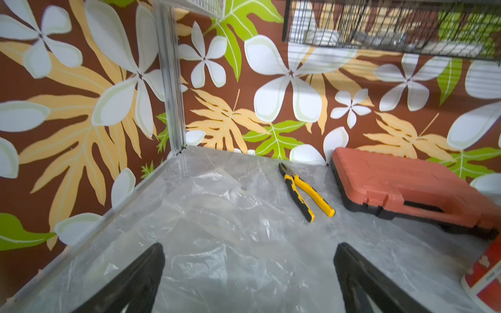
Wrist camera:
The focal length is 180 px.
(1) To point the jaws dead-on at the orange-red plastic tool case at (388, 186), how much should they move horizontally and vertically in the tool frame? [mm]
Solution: 272 mm to the right, 117 mm down.
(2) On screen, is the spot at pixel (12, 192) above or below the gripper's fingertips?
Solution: Above.
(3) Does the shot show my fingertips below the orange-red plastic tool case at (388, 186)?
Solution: Yes.
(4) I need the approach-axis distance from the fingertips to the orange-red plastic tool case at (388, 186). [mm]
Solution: 216 mm.
